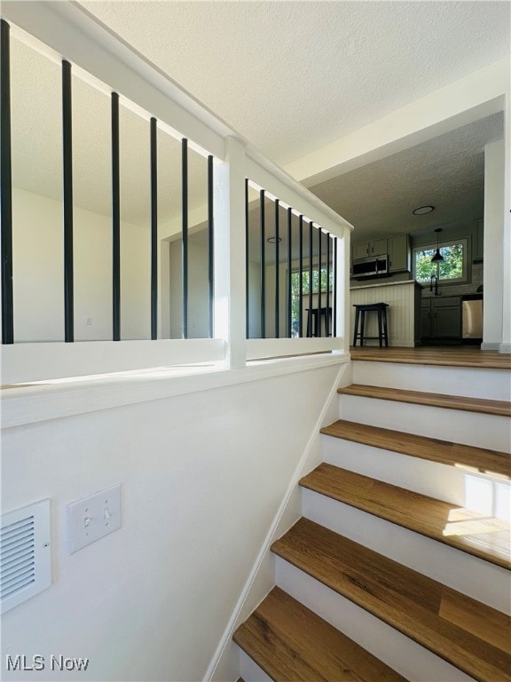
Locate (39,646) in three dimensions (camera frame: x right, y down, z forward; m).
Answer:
(-0.46, 0.65, 0.59)

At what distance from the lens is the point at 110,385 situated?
70cm

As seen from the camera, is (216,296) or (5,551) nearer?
(5,551)

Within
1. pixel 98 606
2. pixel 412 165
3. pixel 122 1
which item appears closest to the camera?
pixel 98 606

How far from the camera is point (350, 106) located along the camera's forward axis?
2379mm

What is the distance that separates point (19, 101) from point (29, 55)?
52 centimetres

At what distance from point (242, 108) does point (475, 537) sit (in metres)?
3.20

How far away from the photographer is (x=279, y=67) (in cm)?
202

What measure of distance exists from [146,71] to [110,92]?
4.8 inches

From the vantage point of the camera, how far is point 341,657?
3.17 ft

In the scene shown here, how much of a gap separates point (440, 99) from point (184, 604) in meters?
3.52

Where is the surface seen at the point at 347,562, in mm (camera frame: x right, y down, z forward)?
(373, 899, 1133)

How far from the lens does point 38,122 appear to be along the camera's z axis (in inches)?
103

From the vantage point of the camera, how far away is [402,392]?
1644 mm

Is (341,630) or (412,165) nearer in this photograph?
(341,630)

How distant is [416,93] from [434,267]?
4589 mm

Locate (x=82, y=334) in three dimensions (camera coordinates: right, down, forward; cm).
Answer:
(-286, -11, 463)

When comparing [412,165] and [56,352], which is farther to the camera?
[412,165]

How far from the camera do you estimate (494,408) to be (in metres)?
1.26

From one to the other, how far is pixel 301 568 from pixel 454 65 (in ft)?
10.8

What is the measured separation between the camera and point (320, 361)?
160 cm

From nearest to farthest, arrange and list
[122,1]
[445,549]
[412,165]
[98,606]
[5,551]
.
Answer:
[5,551] < [98,606] < [445,549] < [122,1] < [412,165]

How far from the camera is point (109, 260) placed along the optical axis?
15.8ft
